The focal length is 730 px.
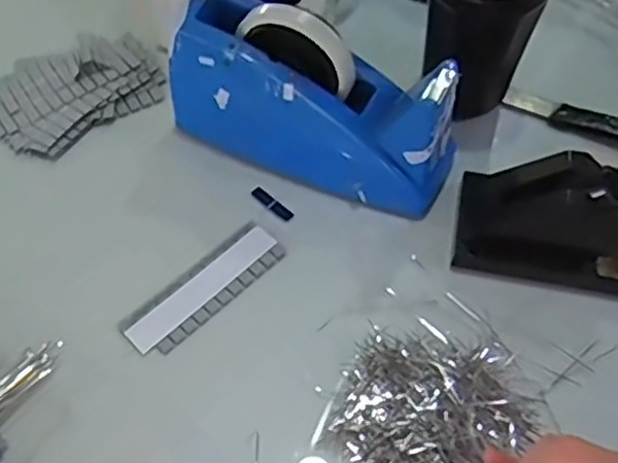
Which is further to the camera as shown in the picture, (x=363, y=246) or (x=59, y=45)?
(x=59, y=45)

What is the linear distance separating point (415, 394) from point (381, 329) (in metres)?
0.050

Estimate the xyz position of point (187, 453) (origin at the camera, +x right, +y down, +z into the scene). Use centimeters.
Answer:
(-7.7, 14.1, 45.0)

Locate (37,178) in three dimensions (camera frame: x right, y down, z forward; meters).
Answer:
(-0.216, -0.042, 0.558)

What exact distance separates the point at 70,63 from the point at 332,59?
25.9 centimetres

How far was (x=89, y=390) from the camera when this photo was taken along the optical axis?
0.464 metres

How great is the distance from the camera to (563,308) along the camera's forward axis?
508 mm

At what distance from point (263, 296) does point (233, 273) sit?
2.9cm

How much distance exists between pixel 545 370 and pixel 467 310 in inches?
2.44

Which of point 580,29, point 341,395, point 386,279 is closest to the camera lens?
point 341,395

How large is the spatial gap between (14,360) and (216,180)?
203 millimetres

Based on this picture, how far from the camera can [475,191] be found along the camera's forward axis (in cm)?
54.6

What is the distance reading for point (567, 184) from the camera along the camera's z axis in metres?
0.494

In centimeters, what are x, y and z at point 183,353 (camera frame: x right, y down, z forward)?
(-8.5, 8.3, 48.3)

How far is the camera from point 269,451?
1.485ft

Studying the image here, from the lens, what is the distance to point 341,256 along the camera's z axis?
528 mm

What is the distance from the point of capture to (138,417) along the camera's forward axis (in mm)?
456

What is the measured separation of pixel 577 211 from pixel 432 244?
0.098m

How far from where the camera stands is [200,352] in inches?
19.00

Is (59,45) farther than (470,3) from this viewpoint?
Yes

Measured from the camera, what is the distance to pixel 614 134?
590mm

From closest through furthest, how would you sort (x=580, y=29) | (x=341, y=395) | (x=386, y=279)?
(x=341, y=395) < (x=386, y=279) < (x=580, y=29)

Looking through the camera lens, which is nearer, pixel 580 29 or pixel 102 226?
pixel 102 226
